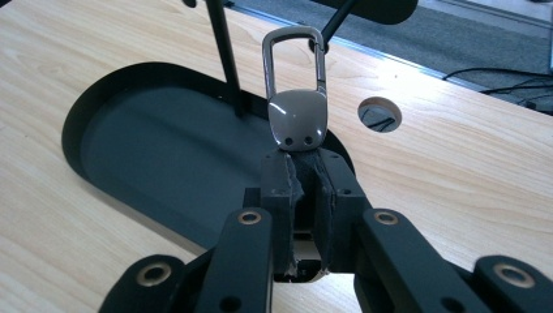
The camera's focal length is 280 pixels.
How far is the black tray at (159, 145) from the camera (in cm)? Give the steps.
Actual size ≈ 15.5 cm
Edge pixels: (132, 206), (204, 76)
Apparent size = √((204 - 132)² + (206 - 76)²) = 149 px
Depth = focal length × actual size / apparent size = 280 × 15.5 / 149 = 29.1 cm
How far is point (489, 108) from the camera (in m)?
0.329
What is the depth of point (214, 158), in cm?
29.3
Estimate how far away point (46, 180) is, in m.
0.282
